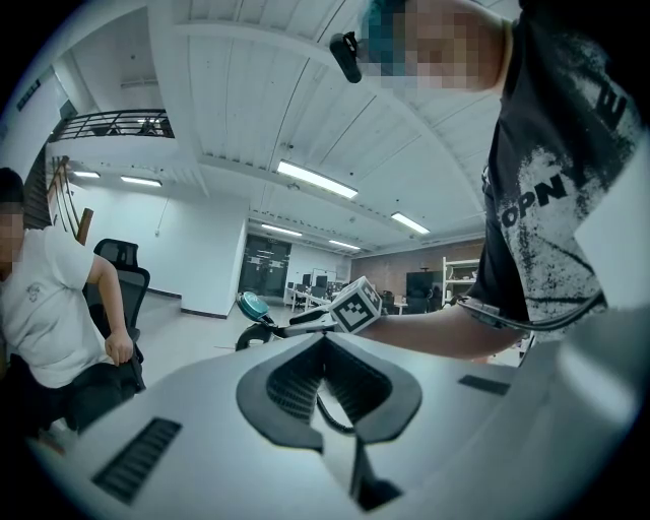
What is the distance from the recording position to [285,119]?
1405 millimetres

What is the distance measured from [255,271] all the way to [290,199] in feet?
8.379

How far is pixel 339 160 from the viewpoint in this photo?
2.046m

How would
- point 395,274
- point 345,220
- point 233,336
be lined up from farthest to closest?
point 395,274 → point 345,220 → point 233,336

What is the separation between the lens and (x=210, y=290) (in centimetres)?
285.2

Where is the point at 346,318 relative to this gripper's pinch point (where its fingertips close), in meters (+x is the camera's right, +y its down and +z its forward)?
(0.029, 0.044, 0.131)

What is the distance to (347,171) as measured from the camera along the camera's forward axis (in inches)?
88.22

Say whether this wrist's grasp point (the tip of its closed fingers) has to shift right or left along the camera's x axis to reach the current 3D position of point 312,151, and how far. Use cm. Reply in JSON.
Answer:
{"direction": "left", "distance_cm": 15.5}

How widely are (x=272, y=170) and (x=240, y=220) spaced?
1546 millimetres

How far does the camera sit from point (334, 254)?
508.4 centimetres

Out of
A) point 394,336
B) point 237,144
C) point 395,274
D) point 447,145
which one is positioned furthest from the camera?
point 395,274

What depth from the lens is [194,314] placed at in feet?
8.612

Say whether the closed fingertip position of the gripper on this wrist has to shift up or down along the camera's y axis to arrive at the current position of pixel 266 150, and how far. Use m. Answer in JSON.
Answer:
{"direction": "up", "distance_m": 1.658}

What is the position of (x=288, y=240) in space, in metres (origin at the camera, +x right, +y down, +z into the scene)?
(-1.115, -0.600, 4.735)

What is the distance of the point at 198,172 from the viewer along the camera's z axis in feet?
6.576

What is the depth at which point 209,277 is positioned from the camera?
2859 mm

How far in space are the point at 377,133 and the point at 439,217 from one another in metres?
2.620

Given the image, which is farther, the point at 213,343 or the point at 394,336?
the point at 213,343

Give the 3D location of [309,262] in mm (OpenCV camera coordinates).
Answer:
(-477, 106, 4815)

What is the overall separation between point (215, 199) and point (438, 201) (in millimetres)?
4760

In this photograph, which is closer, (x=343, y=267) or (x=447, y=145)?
(x=447, y=145)

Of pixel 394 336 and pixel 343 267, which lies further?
pixel 343 267

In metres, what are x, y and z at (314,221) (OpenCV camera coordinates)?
(-0.292, -1.091, 4.392)

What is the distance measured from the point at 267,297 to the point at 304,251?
73.73 inches

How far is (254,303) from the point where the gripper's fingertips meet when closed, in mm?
276

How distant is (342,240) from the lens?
4.926 metres

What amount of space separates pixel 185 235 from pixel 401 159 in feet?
14.010
